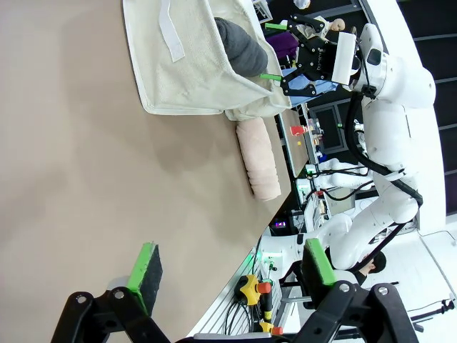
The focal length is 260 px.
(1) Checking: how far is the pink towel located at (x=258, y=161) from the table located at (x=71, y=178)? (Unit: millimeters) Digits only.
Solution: 481
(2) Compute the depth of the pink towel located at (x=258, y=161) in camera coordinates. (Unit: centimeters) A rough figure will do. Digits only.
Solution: 64
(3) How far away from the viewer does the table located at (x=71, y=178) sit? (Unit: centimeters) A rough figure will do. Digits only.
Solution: 22
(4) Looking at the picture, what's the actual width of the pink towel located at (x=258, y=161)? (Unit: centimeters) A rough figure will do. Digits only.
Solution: 8
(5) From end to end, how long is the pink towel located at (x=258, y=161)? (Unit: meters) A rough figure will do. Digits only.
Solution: 0.21
